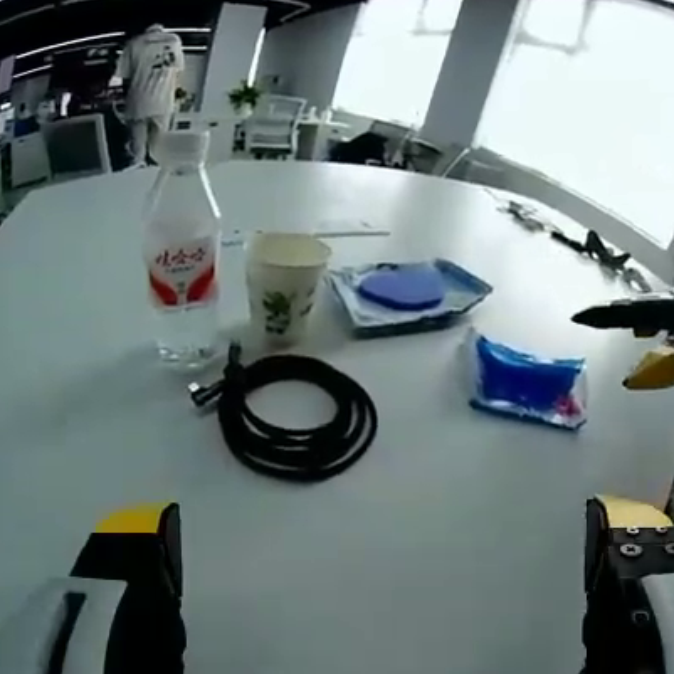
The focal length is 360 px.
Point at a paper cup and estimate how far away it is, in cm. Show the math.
Position in the image: (279, 252)
Opposite edges: (247, 289), (318, 289)
Apparent size = 318 - 247 = 71 px
True size ≈ 5.7 cm
Depth = focal length · true size / apparent size = 360 · 5.7 / 71 = 28.9 cm
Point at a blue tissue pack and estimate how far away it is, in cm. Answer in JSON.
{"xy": [518, 385], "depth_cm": 31.9}
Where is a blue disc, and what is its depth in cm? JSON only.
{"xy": [395, 286], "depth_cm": 41.2}
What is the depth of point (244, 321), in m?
0.320
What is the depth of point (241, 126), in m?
2.456
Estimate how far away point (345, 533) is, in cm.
19.2
